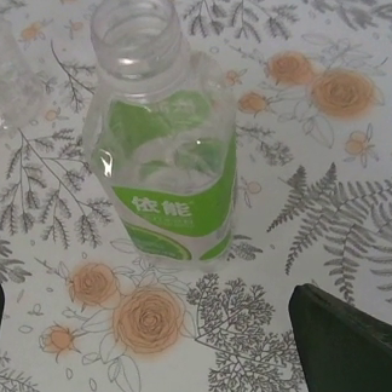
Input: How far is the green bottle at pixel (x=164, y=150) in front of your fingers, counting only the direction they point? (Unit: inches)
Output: 2.6 in.
